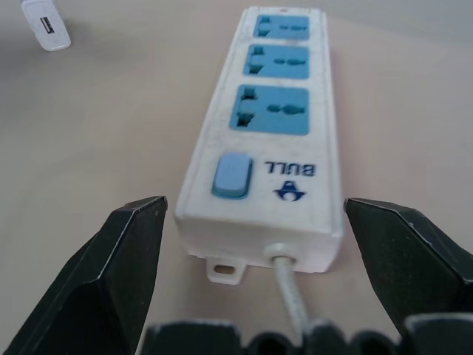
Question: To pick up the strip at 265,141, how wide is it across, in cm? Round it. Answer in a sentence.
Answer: To fit around the strip at 265,141, the fingers should spread 7 cm.

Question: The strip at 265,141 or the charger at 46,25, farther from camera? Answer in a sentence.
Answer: Checking the strip at 265,141 against the charger at 46,25, the farther from the camera turns out to be the charger.

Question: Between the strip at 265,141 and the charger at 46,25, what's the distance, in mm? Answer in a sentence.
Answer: The direct distance between the strip at 265,141 and the charger at 46,25 works out to 217 mm.

